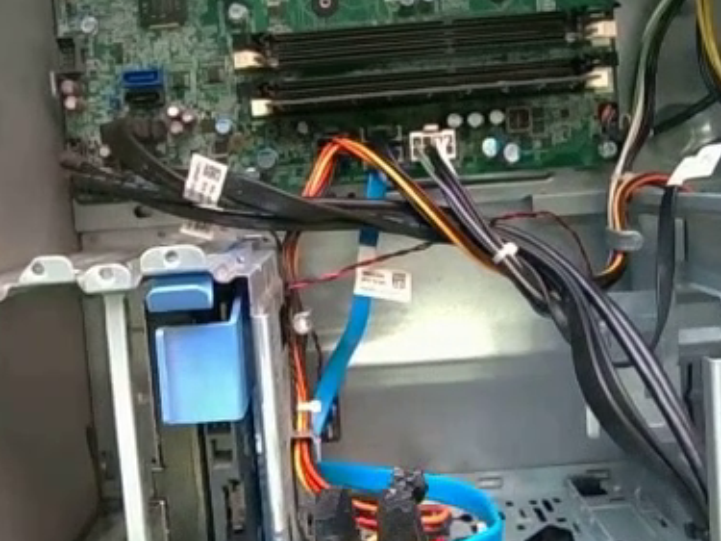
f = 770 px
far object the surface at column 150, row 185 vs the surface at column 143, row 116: the surface at column 143, row 116
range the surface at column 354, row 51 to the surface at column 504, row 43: 6.4 cm
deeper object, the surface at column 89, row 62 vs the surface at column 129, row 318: the surface at column 89, row 62
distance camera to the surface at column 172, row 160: 32.9 cm
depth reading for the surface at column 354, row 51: 32.0 cm
